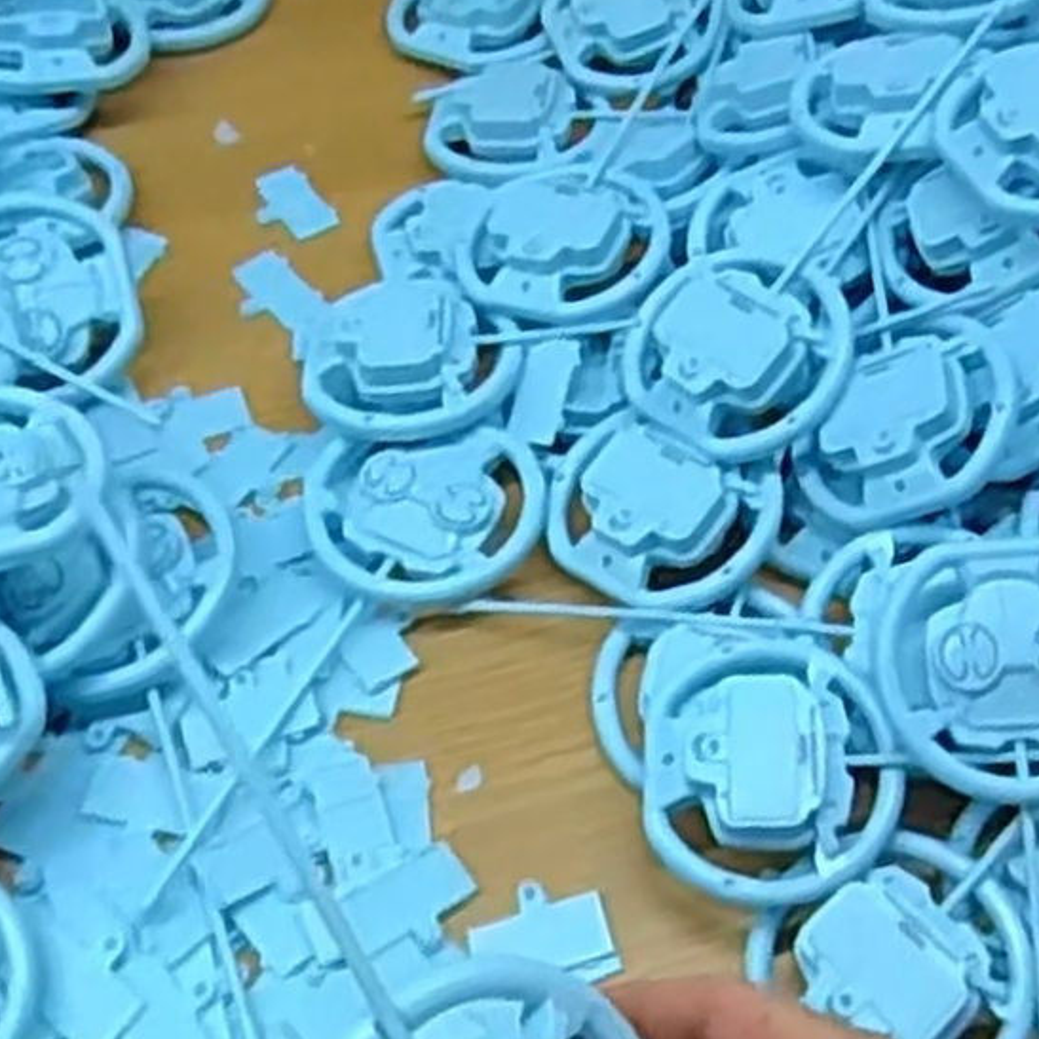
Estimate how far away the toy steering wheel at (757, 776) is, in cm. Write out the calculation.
Edge pixels: (769, 639), (769, 912)
Actual size ≈ 10.4 cm
Apparent size = 912 − 639 = 273 px
Focal length ≈ 1480 px
Depth = focal length × actual size ÷ apparent size = 1480 × 10.4 ÷ 273 = 56.4 cm
